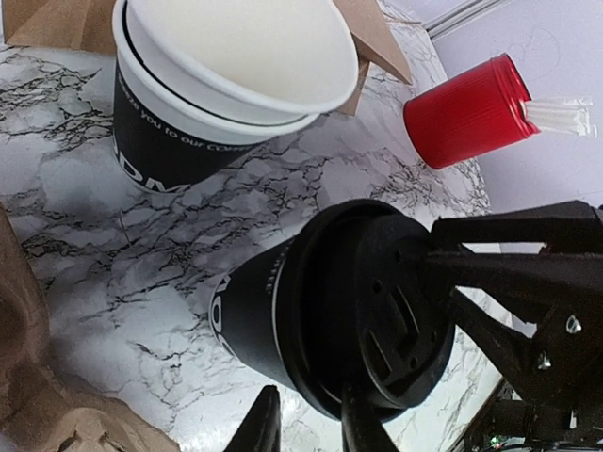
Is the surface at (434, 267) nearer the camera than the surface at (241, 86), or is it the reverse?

the surface at (241, 86)

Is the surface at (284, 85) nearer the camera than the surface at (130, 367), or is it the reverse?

the surface at (284, 85)

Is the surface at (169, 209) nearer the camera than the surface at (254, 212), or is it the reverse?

the surface at (169, 209)

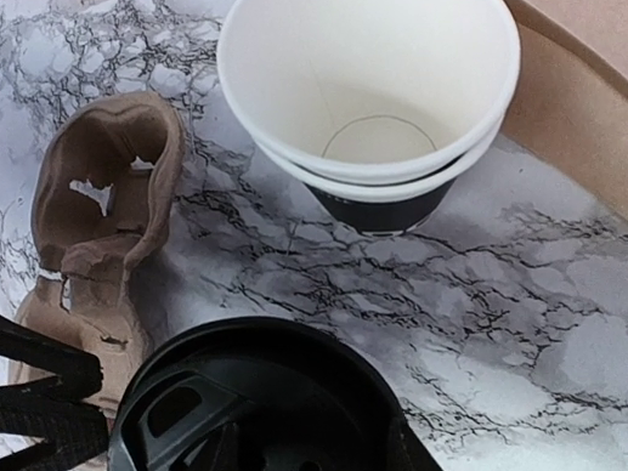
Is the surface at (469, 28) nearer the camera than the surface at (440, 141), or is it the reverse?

the surface at (469, 28)

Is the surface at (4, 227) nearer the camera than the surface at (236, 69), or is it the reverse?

the surface at (236, 69)

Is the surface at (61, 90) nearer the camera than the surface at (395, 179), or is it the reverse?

the surface at (395, 179)

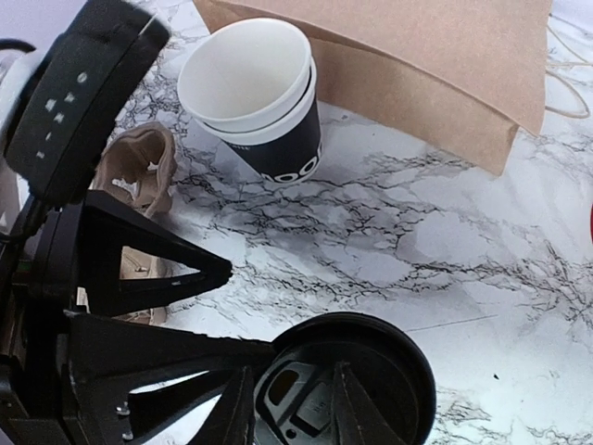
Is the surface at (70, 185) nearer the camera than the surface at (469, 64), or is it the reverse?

the surface at (70, 185)

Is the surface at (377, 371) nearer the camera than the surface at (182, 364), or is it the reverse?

the surface at (182, 364)

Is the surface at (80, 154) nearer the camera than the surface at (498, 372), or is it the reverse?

the surface at (80, 154)

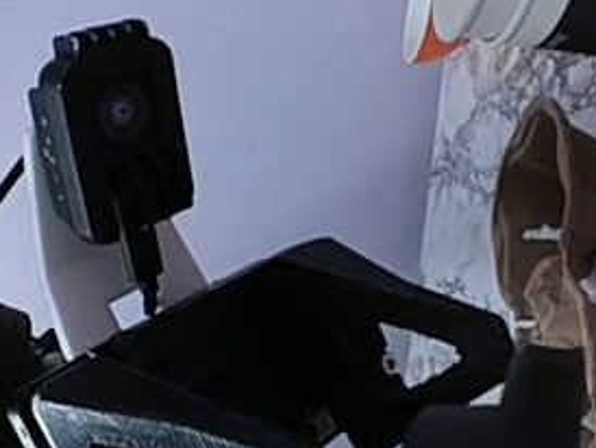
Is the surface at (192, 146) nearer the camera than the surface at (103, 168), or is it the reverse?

the surface at (103, 168)

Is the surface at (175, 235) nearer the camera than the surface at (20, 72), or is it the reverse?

the surface at (175, 235)

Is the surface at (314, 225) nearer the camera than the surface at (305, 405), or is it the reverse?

the surface at (305, 405)

